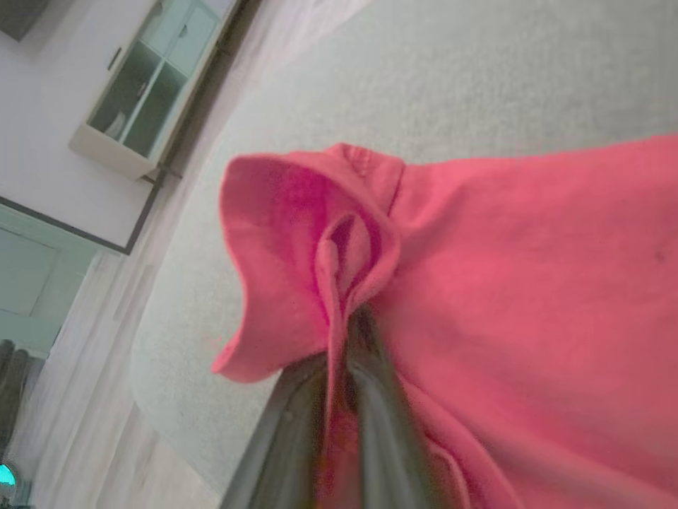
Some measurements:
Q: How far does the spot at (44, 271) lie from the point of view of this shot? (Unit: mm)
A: 2151 millimeters.
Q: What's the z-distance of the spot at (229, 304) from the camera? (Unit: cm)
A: 28.7 centimeters.
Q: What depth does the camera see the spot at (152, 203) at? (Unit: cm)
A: 203.8 centimeters.
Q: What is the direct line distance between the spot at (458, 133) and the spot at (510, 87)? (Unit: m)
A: 0.030 meters.
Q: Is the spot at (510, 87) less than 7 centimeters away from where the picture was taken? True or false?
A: False.
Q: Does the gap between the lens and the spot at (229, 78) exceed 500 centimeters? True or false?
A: False.
